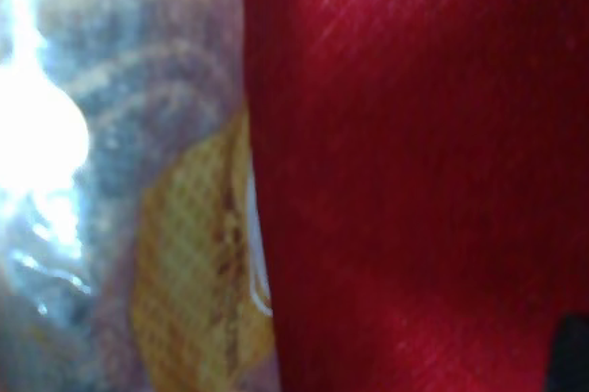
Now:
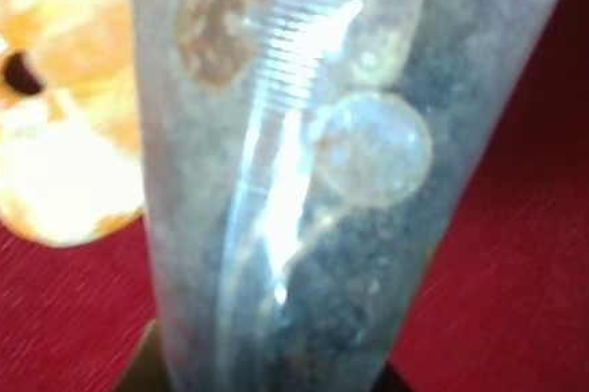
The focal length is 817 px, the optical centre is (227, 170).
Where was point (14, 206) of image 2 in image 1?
out of view
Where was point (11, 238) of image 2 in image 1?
out of view
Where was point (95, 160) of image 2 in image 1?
out of view
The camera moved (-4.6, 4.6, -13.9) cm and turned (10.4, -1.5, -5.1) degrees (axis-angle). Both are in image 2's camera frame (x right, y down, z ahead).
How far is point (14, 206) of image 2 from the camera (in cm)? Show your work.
Same point in image 1: out of view, so can't triangulate
Depth by eye: about 22.0 cm
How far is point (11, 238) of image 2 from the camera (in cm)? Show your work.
Same point in image 1: out of view, so can't triangulate
Depth by eye: about 25.0 cm
